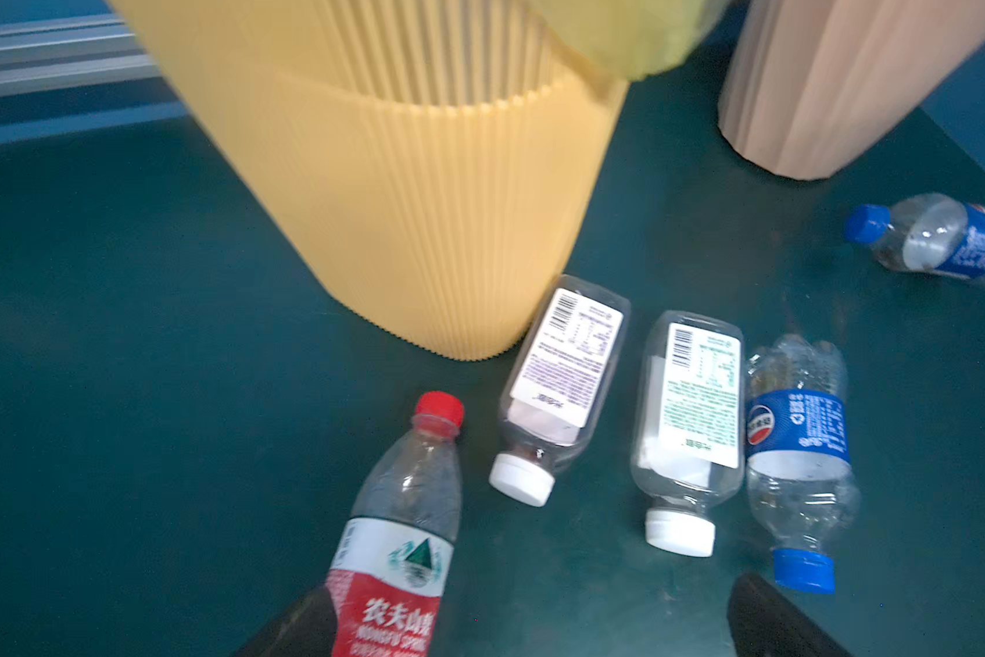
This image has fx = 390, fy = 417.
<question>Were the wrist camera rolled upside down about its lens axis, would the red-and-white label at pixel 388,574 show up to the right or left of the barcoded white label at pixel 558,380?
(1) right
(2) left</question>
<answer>(1)</answer>
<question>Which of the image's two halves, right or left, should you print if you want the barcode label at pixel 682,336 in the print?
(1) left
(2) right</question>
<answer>(2)</answer>
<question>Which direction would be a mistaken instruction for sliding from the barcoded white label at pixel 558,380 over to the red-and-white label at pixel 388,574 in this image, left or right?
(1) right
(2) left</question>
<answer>(1)</answer>
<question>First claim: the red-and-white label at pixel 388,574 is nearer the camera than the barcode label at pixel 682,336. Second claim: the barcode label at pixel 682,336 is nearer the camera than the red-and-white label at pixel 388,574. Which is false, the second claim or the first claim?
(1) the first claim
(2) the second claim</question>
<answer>(2)</answer>
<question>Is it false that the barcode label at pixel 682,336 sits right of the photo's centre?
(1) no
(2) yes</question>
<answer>(1)</answer>
